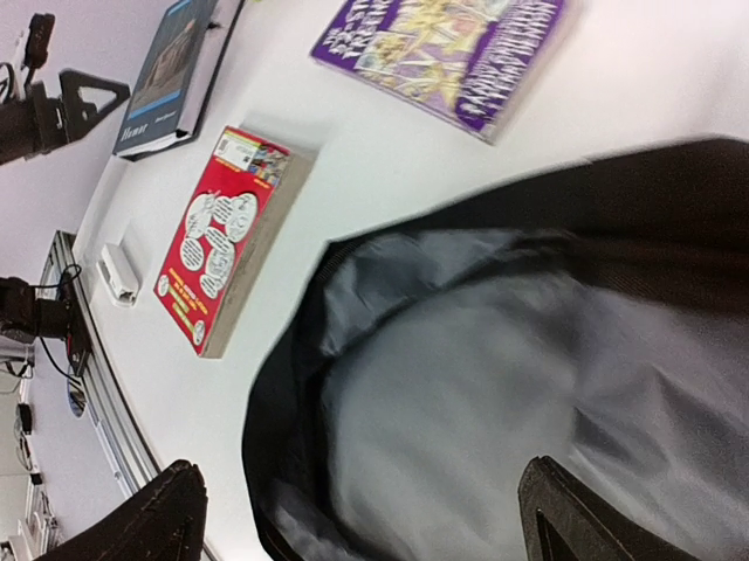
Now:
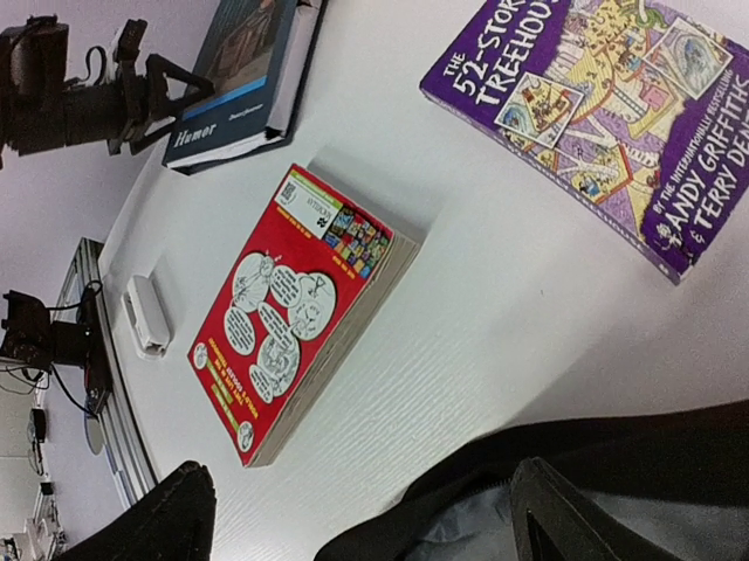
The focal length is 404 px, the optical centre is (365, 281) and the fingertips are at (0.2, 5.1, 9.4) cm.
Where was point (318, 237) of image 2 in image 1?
[244, 170]
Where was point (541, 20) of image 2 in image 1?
out of view
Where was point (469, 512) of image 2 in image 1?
[338, 301]
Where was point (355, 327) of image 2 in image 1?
[272, 224]
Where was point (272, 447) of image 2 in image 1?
[220, 336]
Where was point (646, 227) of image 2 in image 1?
[457, 108]
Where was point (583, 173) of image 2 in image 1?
[412, 85]
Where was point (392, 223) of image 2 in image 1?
[293, 148]
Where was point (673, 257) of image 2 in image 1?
[478, 123]
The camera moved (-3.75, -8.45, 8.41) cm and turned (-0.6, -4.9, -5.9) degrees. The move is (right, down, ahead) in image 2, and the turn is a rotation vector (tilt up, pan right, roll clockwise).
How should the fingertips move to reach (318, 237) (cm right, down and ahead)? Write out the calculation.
Same point in image 1: (244, 170)
Lens distortion: too large to triangulate
Depth ≈ 26.8 cm
Right of the camera = (x - centre x) × depth / focal length = (318 - 365) × 26.8 / 404 = -3.1 cm
Down from the camera = (y - centre y) × depth / focal length = (237 - 281) × 26.8 / 404 = -2.9 cm
From the fingertips = (right, down, depth) - fingertips = (-3.1, -2.9, 26.8) - (0.2, 5.1, 9.4) = (-3.3, -8.0, 17.4) cm
Would closing now pinch that exact spot? no
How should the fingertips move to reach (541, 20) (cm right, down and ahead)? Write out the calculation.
Same point in image 1: out of view, so can't triangulate
Depth ≈ 19.5 cm
Right of the camera ≈ 10.7 cm
Down from the camera ≈ -16.0 cm
From the fingertips = (right, down, depth) - fingertips = (10.7, -16.0, 19.5) - (0.2, 5.1, 9.4) = (10.5, -21.1, 10.1) cm
Would closing now pinch that exact spot? no
